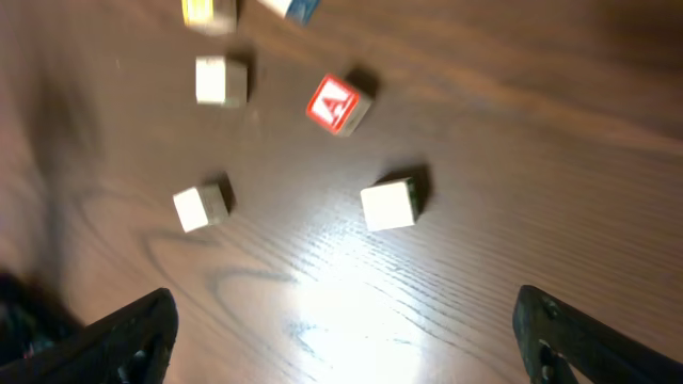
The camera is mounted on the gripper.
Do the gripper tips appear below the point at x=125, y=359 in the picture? No.
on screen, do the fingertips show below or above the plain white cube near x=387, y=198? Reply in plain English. In the photo, the fingertips are below the plain white cube near x=387, y=198.
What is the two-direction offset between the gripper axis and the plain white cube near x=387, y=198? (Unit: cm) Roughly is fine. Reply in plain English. It's 3 centimetres to the right and 3 centimetres down.
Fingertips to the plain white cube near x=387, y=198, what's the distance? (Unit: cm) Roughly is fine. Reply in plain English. 14 centimetres from the fingertips.
